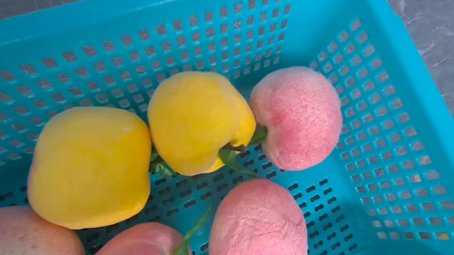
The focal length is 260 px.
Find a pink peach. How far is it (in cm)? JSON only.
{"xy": [258, 229], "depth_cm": 16.8}
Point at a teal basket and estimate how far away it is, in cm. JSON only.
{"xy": [398, 204], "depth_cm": 21.2}
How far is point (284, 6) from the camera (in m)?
0.195
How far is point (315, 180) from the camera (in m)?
0.249
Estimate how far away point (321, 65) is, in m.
0.236
